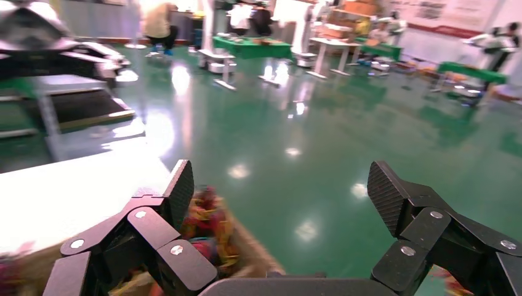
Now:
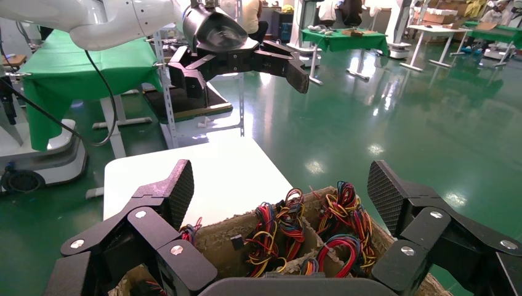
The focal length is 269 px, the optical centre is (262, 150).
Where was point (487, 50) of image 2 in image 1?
[374, 63]
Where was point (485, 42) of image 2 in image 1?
[372, 55]
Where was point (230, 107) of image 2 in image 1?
[131, 115]
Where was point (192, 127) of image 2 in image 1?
[84, 138]
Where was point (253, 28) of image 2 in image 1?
[163, 32]
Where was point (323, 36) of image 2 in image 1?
[233, 43]
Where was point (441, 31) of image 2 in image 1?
[338, 45]
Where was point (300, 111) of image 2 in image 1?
[214, 117]
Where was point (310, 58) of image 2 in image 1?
[224, 65]
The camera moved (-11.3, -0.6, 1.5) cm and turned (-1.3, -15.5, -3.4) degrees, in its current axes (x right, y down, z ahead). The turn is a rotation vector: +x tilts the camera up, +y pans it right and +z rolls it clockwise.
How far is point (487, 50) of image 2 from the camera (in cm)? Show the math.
In image 1: (374, 63)
Lens distortion: small
With the camera's turn undone = (374, 63) rotated by (1.3, 15.5, 3.4) degrees = (481, 51)
Parallax in x = 481 - 487 = -6 px, too small to triangulate
Depth ≈ 456.6 cm
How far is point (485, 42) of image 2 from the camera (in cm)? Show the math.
In image 1: (372, 55)
Lens distortion: small
With the camera's turn undone = (372, 55) rotated by (1.3, 15.5, 3.4) degrees = (479, 41)
Parallax in x = 479 - 485 = -6 px, too small to triangulate
Depth ≈ 471.3 cm
